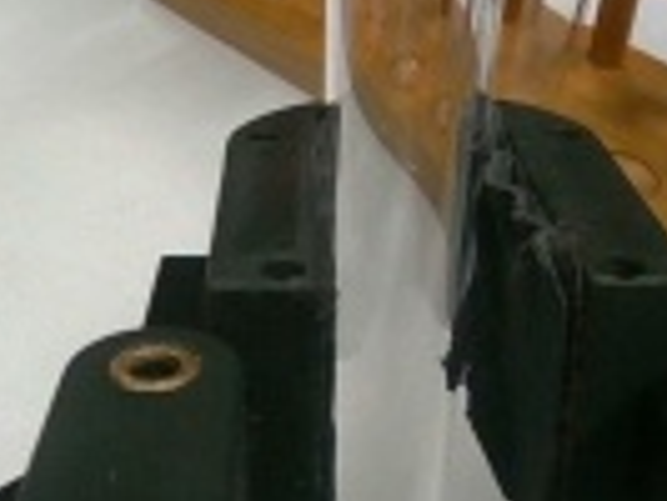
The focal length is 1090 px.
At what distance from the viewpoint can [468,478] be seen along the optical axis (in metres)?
0.226

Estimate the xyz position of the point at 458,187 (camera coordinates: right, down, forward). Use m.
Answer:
(0.009, -0.005, 0.082)

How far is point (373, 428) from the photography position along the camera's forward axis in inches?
3.77

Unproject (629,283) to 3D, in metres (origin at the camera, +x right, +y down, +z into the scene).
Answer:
(0.020, 0.002, 0.074)

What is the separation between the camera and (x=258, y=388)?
0.081 meters

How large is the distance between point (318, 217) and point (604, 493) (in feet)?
0.096

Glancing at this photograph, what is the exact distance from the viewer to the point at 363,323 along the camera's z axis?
0.296 feet

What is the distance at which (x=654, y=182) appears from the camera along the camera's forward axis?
268 millimetres

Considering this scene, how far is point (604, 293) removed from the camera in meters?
0.074

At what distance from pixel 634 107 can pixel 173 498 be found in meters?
0.247

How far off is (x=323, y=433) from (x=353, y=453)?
0.014 m

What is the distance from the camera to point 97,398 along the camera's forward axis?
2.75 inches

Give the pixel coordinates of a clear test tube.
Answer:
(408,207)

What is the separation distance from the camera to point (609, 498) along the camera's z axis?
0.270 ft

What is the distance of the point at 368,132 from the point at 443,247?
0.040ft

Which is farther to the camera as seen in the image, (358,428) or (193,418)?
(358,428)
